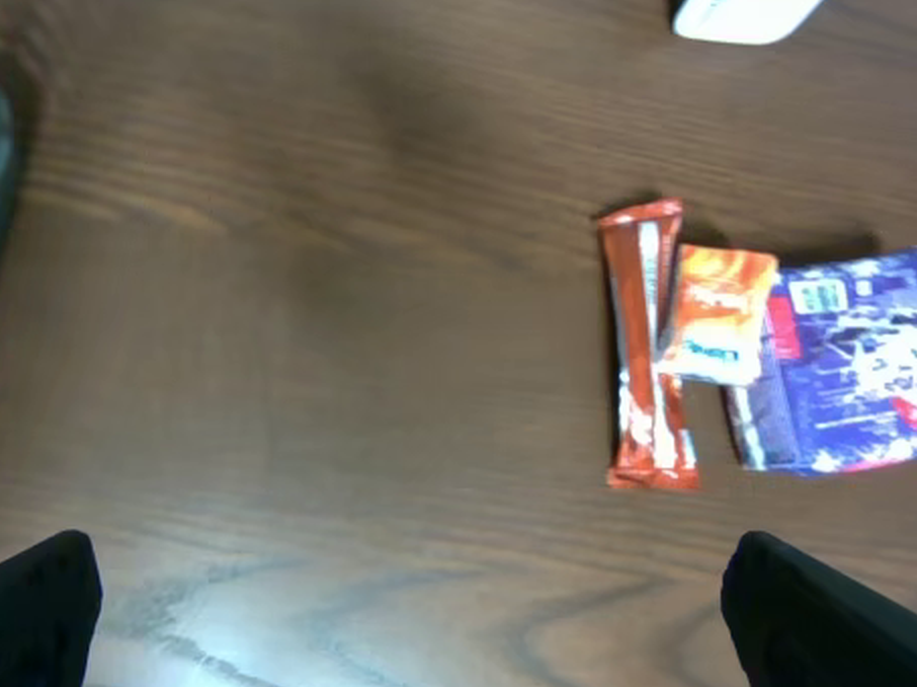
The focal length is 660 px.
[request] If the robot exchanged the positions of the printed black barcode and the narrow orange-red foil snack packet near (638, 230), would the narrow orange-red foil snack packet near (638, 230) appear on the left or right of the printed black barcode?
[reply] right
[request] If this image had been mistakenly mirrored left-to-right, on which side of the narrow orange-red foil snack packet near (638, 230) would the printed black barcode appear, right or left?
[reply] left
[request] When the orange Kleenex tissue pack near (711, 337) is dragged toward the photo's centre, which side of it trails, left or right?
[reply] right
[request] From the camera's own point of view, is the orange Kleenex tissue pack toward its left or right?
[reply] right
